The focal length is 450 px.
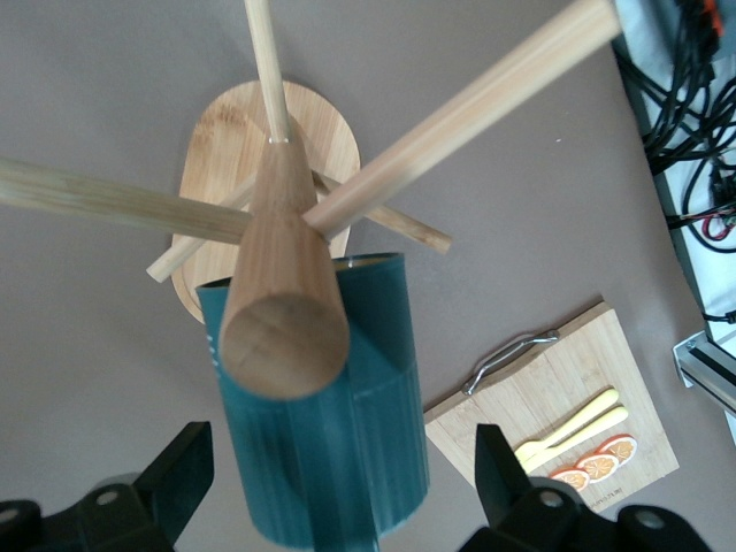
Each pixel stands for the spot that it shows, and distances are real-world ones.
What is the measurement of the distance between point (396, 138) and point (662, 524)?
31.5 centimetres

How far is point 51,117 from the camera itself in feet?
1.01

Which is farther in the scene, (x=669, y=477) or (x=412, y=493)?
(x=669, y=477)

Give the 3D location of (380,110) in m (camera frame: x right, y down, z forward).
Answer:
(0.007, -0.132, 0.346)

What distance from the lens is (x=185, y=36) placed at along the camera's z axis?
301mm

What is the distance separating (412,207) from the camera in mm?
387

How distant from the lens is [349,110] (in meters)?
0.34

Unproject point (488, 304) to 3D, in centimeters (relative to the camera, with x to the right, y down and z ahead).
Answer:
(11.7, 2.3, 44.7)

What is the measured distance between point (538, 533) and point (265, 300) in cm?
7.4

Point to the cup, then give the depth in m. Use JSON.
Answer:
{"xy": [328, 460], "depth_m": 0.126}

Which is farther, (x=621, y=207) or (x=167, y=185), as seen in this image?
(x=621, y=207)

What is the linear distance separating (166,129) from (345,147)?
132mm

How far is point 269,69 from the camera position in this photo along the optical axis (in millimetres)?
193

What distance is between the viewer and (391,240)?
39.8cm

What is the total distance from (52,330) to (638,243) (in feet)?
1.81

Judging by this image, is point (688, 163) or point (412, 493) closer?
point (412, 493)

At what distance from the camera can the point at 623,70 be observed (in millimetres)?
372

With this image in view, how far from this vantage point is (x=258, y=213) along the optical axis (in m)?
0.12
